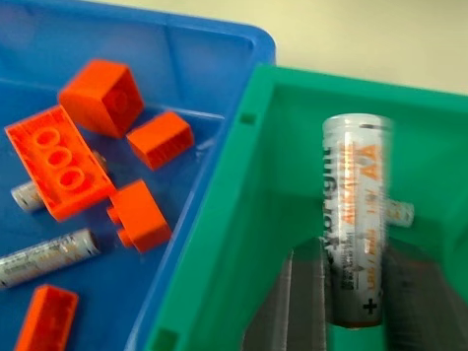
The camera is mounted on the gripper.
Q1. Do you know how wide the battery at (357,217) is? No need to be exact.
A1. roughly 14 mm

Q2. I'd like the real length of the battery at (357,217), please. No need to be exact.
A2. roughly 48 mm

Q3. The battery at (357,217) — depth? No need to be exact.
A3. roughly 85 mm

